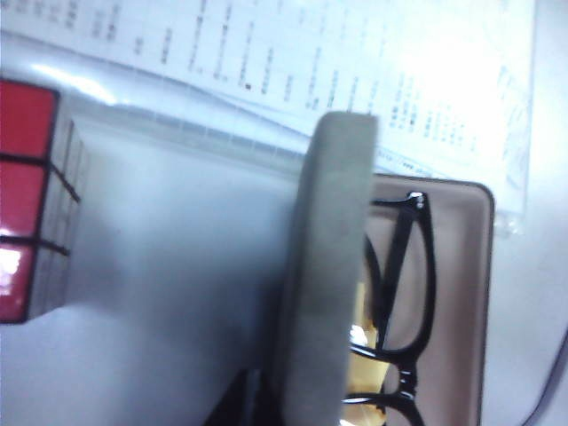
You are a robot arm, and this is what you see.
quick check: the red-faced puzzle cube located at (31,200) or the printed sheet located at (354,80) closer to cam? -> the red-faced puzzle cube
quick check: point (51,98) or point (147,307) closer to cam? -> point (51,98)
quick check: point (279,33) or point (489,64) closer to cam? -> point (279,33)
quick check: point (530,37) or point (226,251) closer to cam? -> point (226,251)
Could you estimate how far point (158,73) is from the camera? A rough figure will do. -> 16 cm
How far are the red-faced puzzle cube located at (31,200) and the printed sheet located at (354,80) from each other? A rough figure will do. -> 14 cm
